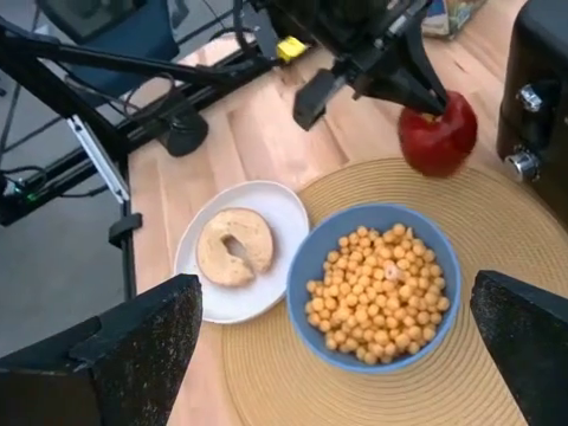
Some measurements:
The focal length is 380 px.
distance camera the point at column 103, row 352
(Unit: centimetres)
6.3
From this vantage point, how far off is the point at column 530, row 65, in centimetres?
28.5
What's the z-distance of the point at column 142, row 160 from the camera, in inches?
26.5
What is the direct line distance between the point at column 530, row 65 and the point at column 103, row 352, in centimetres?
34.1
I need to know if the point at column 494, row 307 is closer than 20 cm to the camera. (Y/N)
Y
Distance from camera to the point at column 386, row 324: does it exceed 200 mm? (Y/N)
Y
